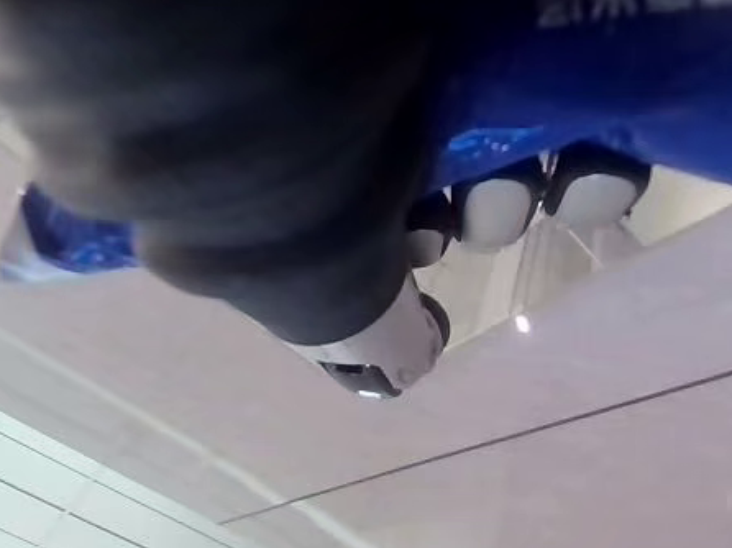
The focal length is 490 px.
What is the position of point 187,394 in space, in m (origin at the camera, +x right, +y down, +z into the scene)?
(-0.224, 0.152, 0.631)

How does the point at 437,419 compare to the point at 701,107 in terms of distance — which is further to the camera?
the point at 437,419

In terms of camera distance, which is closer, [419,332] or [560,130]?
[560,130]

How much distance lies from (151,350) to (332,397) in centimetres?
22.1

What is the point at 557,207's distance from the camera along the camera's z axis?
0.349 ft

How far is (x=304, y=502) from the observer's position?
747 mm

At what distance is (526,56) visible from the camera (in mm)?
76

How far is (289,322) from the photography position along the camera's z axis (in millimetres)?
93

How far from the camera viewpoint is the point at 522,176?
0.102m

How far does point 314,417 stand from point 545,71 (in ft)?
1.797

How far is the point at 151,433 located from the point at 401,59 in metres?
0.782

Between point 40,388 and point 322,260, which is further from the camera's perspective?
point 40,388

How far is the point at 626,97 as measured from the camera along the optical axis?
0.077 meters

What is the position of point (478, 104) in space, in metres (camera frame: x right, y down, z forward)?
(0.018, -0.027, 0.082)

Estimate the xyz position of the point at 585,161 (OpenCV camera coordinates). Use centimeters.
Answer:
(4.4, -2.2, 9.9)

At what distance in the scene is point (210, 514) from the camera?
873 millimetres

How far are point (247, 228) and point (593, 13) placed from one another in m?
0.056

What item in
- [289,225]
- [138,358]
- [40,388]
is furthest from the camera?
[40,388]

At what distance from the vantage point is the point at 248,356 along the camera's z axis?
21.32 inches

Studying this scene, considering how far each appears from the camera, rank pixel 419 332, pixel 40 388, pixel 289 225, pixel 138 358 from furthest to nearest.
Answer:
pixel 40 388 > pixel 138 358 > pixel 419 332 > pixel 289 225

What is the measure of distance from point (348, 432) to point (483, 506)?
0.198 m

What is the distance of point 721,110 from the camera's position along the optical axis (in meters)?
0.073

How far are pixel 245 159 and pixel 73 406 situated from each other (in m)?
0.823
